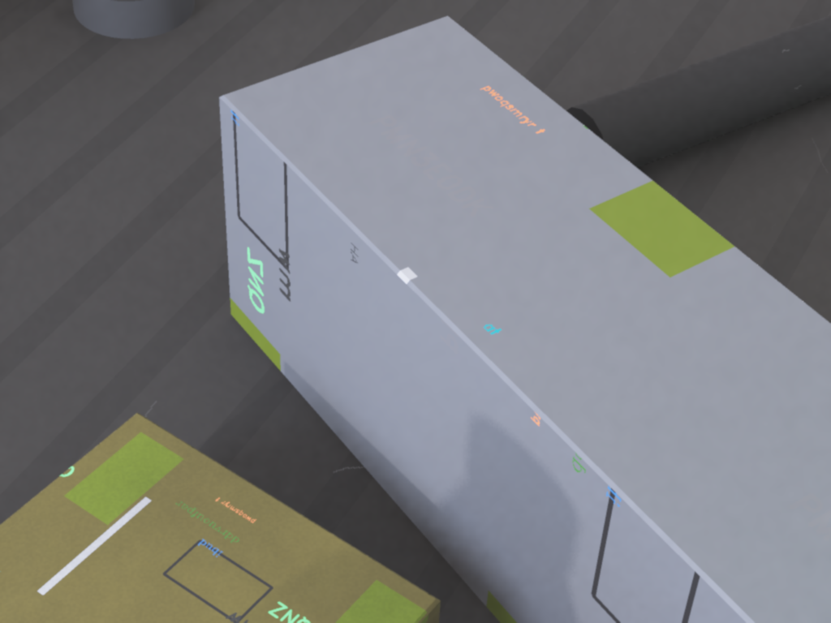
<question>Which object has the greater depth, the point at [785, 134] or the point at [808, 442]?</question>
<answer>The point at [785, 134].</answer>
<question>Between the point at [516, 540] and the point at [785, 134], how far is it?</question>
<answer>22.6 cm.</answer>
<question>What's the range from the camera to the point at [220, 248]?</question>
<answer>47.2 cm.</answer>
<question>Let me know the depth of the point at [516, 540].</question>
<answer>35.4 cm.</answer>
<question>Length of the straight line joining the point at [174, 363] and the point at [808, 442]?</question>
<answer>18.6 cm.</answer>
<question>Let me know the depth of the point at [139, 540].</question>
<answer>35.6 cm.</answer>
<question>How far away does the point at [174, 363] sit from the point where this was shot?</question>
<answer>43.7 cm.</answer>
